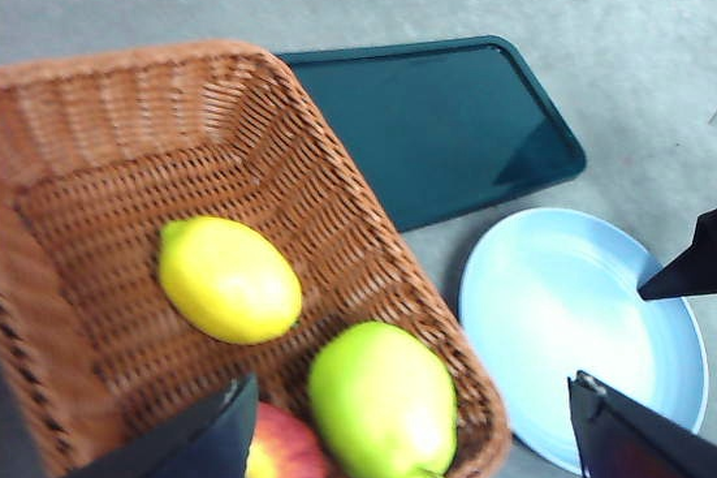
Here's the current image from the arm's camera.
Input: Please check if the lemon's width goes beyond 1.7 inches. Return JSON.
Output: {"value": true}
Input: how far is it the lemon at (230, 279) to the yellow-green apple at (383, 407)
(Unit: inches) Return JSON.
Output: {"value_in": 3.8}
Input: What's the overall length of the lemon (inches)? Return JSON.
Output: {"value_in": 3.3}
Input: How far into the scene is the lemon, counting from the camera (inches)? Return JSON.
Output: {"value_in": 11.4}
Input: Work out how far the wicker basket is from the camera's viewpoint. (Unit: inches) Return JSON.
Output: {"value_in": 13.8}
